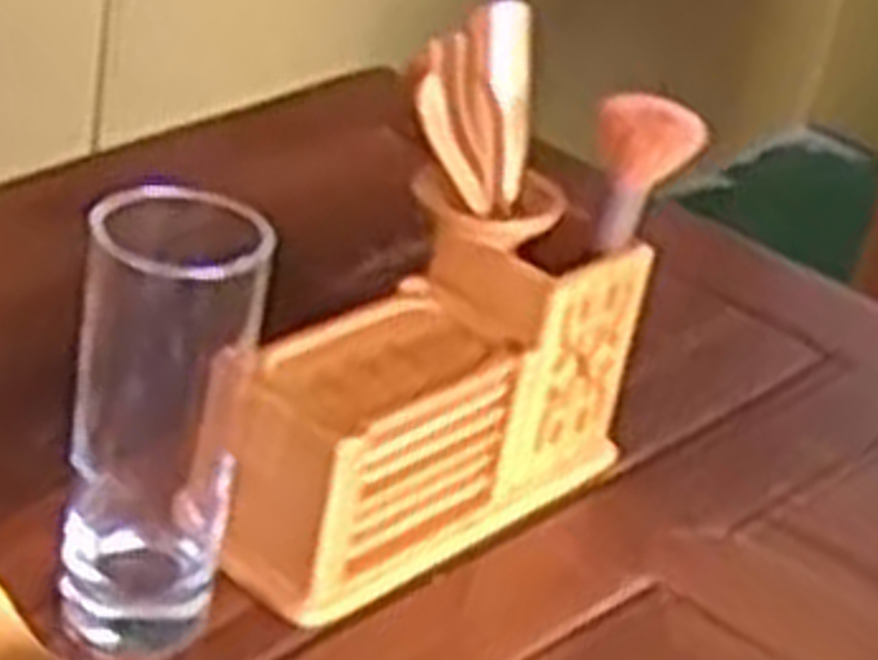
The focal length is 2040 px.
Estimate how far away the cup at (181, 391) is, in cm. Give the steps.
Opposite edges: (182, 184), (141, 655)
Physical span ≈ 16.9 cm
Apparent span = √((182 − 141)² + (655 − 184)²) = 473 px
Distance = focal length × physical span ÷ apparent span = 2040 × 16.9 ÷ 473 = 72.9 cm
